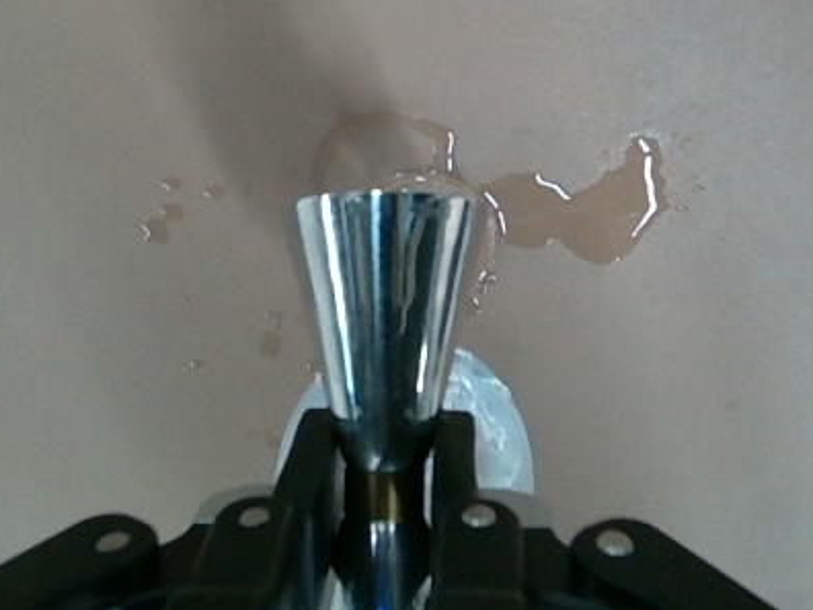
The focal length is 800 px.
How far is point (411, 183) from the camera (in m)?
0.353
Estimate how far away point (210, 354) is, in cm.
39.8
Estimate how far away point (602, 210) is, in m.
0.357
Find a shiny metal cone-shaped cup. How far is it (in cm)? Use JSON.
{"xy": [384, 251], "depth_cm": 13.8}
